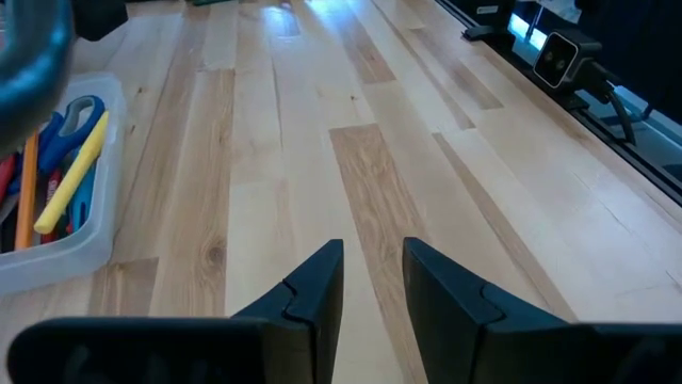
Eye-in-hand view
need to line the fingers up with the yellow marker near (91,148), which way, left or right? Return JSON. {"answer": "left"}
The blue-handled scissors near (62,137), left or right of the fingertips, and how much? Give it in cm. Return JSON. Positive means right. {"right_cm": -23.6}
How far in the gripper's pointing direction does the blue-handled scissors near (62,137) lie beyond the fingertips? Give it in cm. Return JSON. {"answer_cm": 17.6}
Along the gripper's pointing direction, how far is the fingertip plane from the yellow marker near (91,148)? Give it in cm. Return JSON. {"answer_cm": 15.8}
